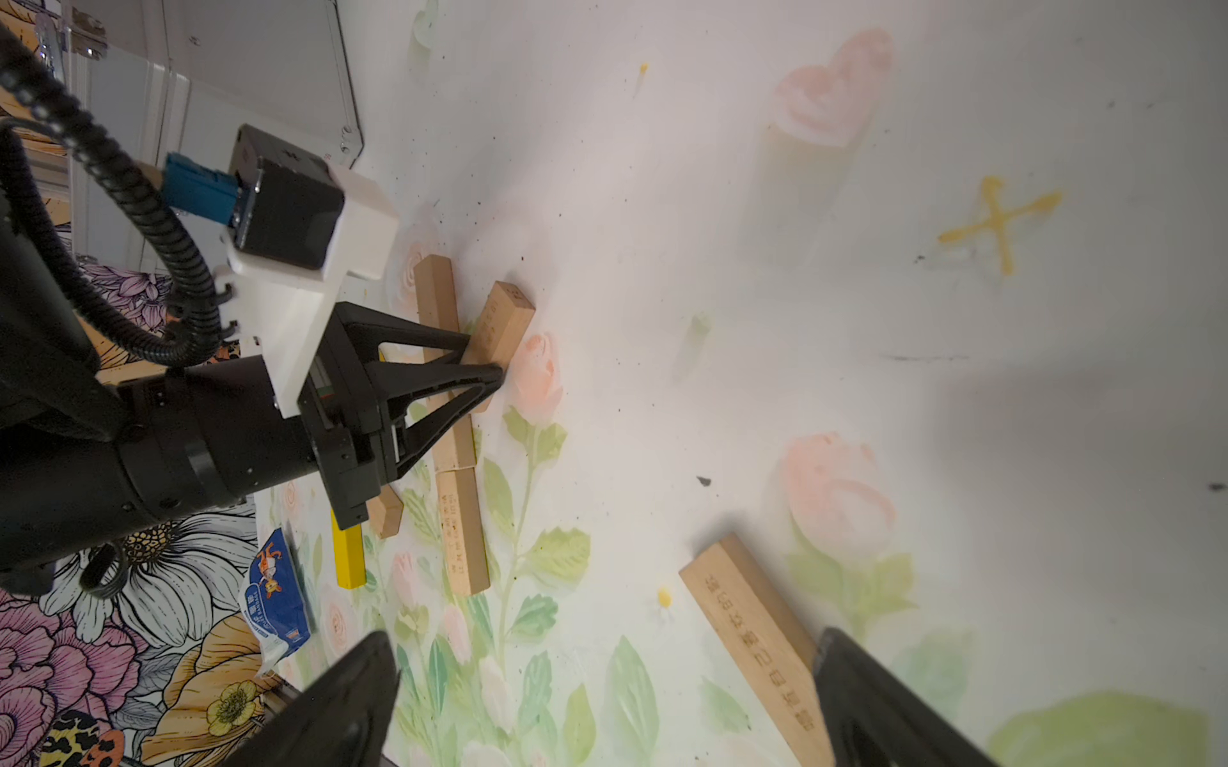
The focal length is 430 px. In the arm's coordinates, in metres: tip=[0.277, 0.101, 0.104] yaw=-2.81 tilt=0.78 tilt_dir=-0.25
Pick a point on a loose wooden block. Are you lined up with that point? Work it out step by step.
Loose wooden block: at (751, 625)
Spot straight below the gripper: (763, 525)
Error right in the image ≈ 0.002 m
Error up in the image ≈ -0.030 m
Image right, in the arm's axes = (cos(yaw), sin(yaw)) = (cos(-2.81), sin(-2.81)) = (-0.946, -0.326)
Image up, in the arm's axes = (-sin(yaw), cos(yaw)) = (0.326, -0.946)
Move = error right * image right + error up * image up = 0.002 * (-0.946, -0.326) + (-0.030) * (0.326, -0.946) = (-0.012, 0.028) m
Goal = tip + move = (0.277, 0.101) + (-0.012, 0.028) = (0.265, 0.129) m
Distance to move = sqrt((-0.012)^2 + 0.028^2) = 0.030 m
Lined up (within 0.02 m)? 0.030 >= 0.02, so no
